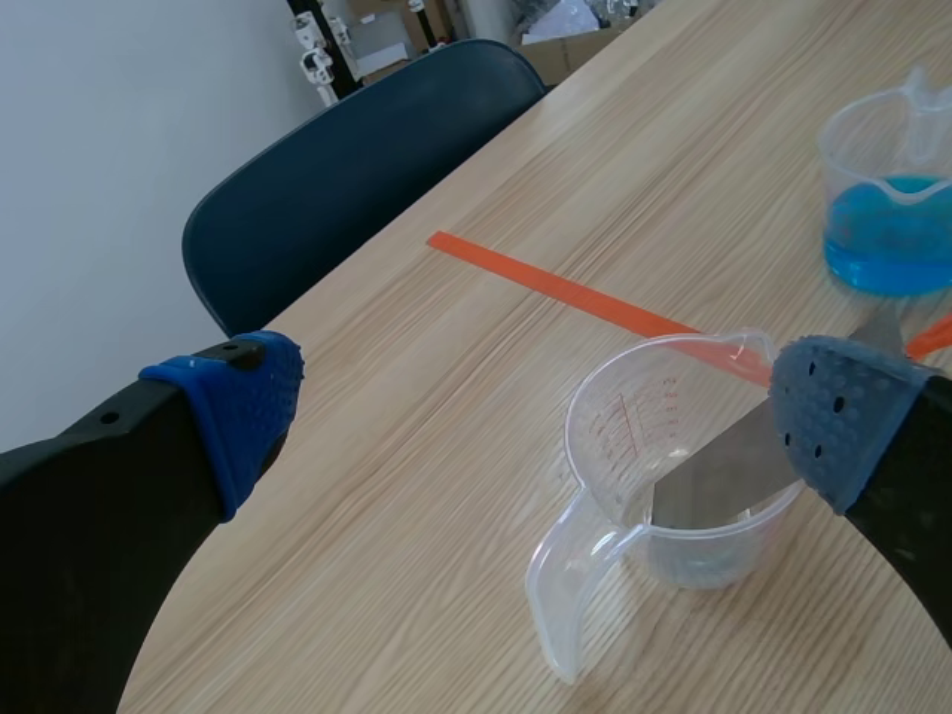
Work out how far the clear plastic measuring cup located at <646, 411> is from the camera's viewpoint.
The depth is 28.0cm.
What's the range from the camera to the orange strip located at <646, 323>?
About 38.3cm.
